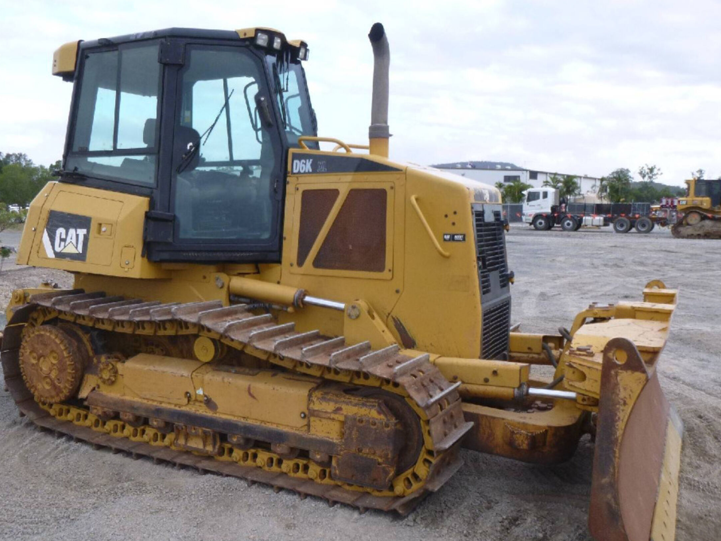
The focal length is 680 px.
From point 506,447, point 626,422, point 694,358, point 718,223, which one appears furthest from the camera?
point 718,223

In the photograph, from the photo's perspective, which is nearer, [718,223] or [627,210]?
[718,223]

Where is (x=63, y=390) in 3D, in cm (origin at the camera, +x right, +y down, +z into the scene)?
(-254, 102, 570)

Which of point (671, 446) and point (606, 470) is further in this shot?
point (671, 446)

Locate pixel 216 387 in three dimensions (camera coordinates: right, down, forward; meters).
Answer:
(-1.10, 0.89, 5.12)

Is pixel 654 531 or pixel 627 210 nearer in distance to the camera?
pixel 654 531

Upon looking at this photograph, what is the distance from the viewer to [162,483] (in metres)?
4.86

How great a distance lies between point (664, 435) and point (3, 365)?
5460mm

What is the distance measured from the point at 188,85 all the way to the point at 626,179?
6717 cm

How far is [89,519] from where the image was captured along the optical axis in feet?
14.0

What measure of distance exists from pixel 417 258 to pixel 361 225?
19.5 inches

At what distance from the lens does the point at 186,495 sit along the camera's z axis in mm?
4647

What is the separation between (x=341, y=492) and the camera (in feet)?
15.0

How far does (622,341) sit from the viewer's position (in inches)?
146

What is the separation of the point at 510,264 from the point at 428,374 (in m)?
16.2

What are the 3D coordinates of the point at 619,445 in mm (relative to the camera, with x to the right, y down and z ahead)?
(1380, 931, 3657)

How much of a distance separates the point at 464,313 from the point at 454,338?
19 cm

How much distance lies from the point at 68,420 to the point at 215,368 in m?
1.69

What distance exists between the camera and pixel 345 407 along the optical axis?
4602mm

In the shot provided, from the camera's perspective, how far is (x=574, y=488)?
489 centimetres

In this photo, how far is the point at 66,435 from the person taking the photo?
578 centimetres

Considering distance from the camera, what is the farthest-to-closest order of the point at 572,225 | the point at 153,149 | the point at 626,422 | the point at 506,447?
the point at 572,225
the point at 153,149
the point at 506,447
the point at 626,422

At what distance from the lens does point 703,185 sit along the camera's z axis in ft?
107
